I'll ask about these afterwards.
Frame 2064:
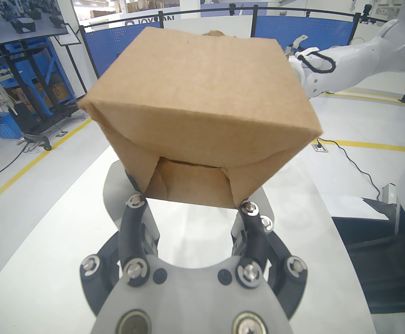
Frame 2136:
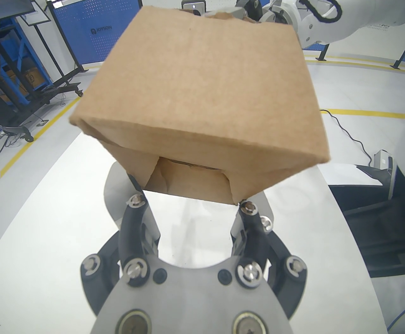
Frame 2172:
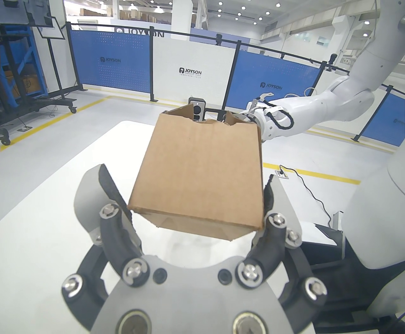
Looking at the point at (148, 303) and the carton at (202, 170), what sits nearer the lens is the point at (148, 303).
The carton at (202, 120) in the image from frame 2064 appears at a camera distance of 5 cm.
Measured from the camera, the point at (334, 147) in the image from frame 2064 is 142 cm away.
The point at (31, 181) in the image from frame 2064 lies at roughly 125 cm from the camera.
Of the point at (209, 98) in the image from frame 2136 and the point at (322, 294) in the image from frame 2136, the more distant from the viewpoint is the point at (322, 294) in the image from frame 2136.
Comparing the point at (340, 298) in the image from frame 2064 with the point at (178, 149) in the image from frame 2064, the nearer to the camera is the point at (178, 149) in the image from frame 2064.
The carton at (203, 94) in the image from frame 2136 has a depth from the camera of 5 cm.
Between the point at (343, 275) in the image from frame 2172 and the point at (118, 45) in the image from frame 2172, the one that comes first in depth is the point at (343, 275) in the image from frame 2172.
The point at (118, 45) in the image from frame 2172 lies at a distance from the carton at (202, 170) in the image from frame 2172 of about 344 cm.
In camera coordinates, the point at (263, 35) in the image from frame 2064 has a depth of 214 cm.
